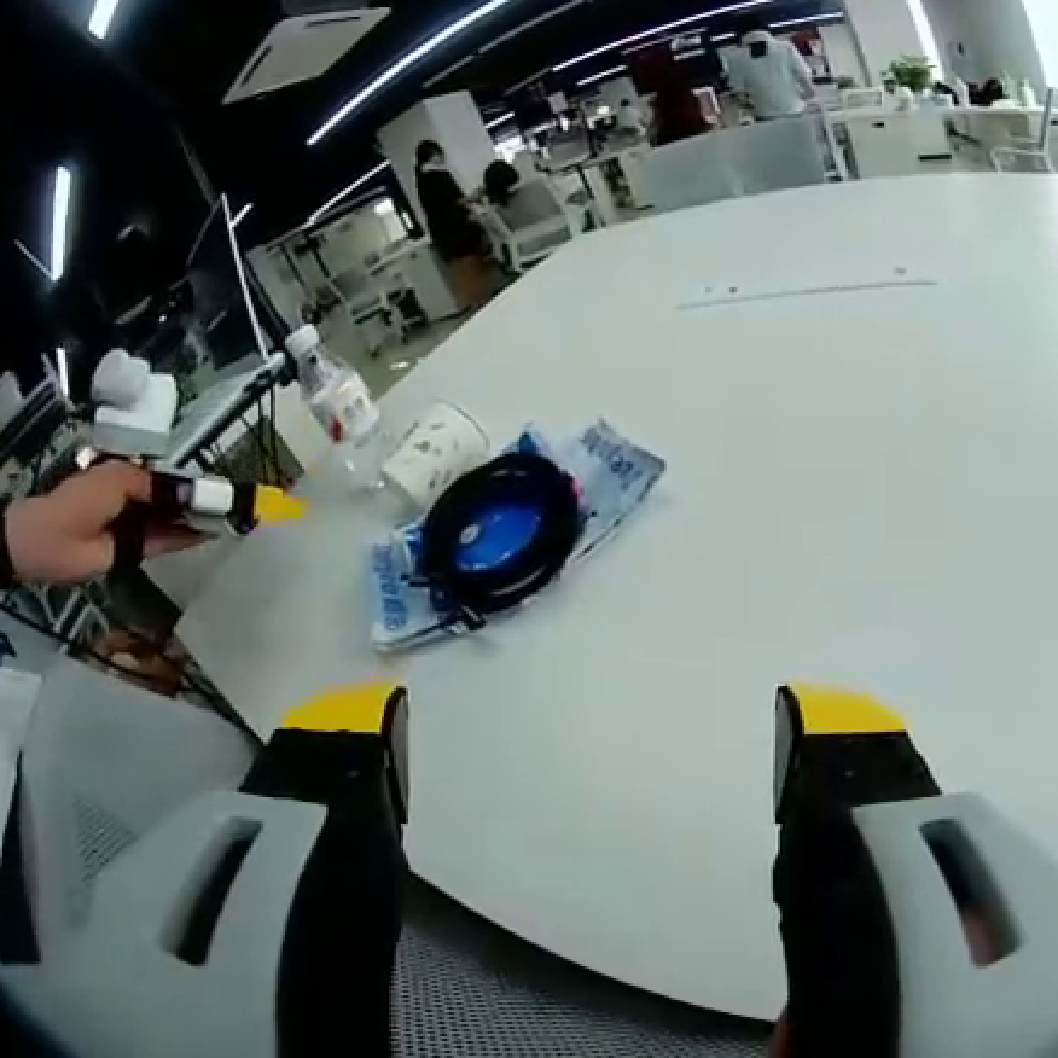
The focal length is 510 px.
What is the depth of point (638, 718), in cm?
20.9
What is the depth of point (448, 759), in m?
0.22
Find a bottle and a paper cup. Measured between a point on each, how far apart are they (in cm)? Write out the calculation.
Bottle: at (336, 392), depth ~ 43.3 cm
Paper cup: at (443, 448), depth ~ 40.3 cm
Gap in the image plane ~ 12.6 cm
Depth gap = 43.3 - 40.3 = 3.0 cm
Straight-line distance = sqrt(gap in the image plane**2 + depth gap**2) = sqrt(12.6**2 + 3.0**2) = 13.0 cm
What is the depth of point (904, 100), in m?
2.09
